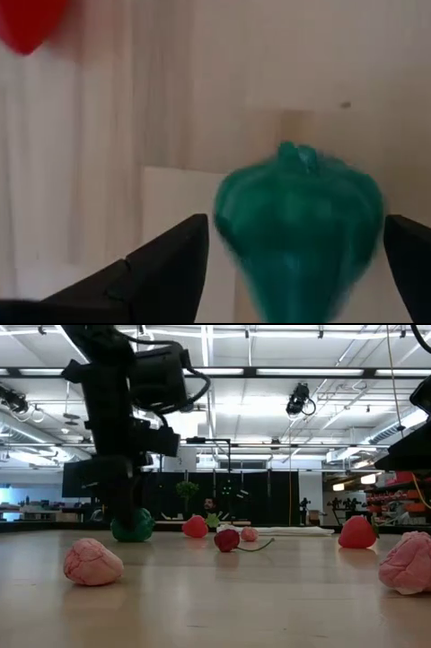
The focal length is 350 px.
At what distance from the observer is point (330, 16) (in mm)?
117

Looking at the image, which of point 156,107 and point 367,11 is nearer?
point 367,11

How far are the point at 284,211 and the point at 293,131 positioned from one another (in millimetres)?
46

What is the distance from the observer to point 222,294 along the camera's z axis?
0.472 feet

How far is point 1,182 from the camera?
0.598ft

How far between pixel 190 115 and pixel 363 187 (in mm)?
73

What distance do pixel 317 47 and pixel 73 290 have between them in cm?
10.3

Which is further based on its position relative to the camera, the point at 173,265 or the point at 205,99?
the point at 205,99

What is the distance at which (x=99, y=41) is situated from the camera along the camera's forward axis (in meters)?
0.15

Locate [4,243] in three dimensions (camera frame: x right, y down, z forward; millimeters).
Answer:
(-103, 41, 186)

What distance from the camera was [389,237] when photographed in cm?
9.7

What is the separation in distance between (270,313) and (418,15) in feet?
0.35

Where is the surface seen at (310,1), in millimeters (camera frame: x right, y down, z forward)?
(33, -56, 119)

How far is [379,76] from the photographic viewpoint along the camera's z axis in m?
0.11

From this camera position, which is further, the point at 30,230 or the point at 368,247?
the point at 30,230

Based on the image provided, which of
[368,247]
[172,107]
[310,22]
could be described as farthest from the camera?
[172,107]

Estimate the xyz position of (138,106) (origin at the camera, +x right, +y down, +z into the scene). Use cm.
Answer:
(-3.1, -2.2, 14.9)

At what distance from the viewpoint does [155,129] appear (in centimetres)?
14.7

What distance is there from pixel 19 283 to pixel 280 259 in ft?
0.50

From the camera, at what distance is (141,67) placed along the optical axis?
0.480 feet

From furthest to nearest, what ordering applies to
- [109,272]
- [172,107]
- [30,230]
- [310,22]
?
[30,230] > [172,107] > [310,22] > [109,272]

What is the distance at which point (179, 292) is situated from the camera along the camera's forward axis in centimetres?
8.2

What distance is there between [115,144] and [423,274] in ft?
0.41
